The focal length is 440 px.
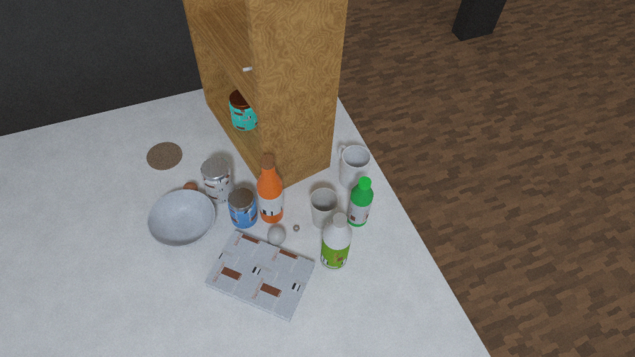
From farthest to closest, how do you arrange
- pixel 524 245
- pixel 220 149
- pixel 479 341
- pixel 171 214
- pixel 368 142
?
pixel 368 142 → pixel 524 245 → pixel 220 149 → pixel 171 214 → pixel 479 341

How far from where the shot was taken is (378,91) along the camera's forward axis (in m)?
2.386

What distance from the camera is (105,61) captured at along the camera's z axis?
4.415 feet

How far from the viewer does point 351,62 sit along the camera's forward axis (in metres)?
2.508

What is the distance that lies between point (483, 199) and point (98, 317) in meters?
1.632

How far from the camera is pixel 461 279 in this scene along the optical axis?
5.854 ft

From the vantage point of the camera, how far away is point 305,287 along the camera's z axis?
1036mm

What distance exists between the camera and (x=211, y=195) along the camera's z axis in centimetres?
112.3

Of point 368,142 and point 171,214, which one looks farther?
point 368,142

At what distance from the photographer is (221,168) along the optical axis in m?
1.076

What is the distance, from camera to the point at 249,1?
701mm

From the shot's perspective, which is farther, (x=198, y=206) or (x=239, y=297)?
(x=198, y=206)

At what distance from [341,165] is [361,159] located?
0.242ft

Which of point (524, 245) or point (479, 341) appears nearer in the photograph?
point (479, 341)

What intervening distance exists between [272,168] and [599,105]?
2199 mm

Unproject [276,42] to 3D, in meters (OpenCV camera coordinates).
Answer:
(-0.075, -0.246, 0.794)

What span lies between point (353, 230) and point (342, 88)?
140.4 centimetres

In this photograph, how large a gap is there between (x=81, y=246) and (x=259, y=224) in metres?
0.433

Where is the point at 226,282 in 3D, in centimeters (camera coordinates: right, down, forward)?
(-20.9, 24.0, 101.1)

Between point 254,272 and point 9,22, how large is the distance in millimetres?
917

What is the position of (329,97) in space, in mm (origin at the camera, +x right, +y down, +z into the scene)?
(27, -184, 1002)

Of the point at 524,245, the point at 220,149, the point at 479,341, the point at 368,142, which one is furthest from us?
the point at 368,142

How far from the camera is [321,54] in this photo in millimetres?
884
